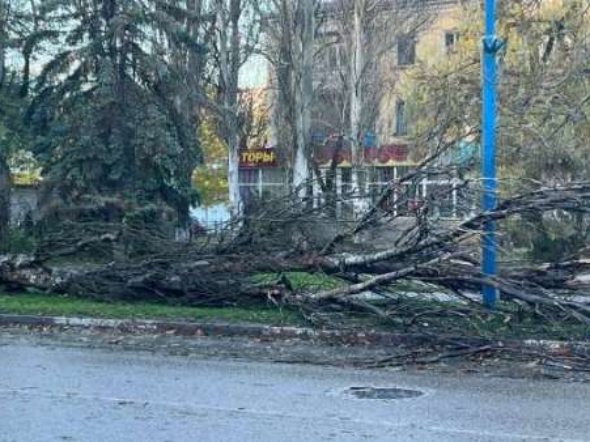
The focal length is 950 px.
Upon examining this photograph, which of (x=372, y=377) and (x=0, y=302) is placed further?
(x=0, y=302)

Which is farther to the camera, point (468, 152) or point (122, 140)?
point (122, 140)

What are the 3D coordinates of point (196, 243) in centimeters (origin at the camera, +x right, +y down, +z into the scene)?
(-158, 37, 1524)

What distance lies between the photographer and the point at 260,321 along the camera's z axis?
540 inches

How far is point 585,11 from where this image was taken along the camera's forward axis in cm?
2028

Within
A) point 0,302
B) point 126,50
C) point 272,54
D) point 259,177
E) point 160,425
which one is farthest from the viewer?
point 259,177

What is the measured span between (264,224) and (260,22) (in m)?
21.7

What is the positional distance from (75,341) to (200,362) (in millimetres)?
2533

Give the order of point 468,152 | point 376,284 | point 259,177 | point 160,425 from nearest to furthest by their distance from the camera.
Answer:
point 160,425
point 376,284
point 468,152
point 259,177

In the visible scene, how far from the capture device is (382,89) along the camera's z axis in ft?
126

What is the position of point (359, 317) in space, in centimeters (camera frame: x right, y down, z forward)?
(92, 138, 1357)

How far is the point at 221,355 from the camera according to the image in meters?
12.1

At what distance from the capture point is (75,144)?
2457cm

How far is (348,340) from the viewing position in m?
12.8

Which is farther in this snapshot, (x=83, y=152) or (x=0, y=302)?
(x=83, y=152)

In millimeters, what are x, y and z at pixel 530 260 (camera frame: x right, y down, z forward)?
(3654, 619, 14744)

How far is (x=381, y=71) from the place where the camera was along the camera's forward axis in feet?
124

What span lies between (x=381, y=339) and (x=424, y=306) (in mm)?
839

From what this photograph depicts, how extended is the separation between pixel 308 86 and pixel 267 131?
608 inches

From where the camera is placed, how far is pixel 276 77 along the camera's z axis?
121 ft

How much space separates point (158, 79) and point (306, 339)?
44.6ft

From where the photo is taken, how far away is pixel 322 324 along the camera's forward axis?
43.3ft

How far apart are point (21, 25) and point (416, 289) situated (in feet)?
72.2
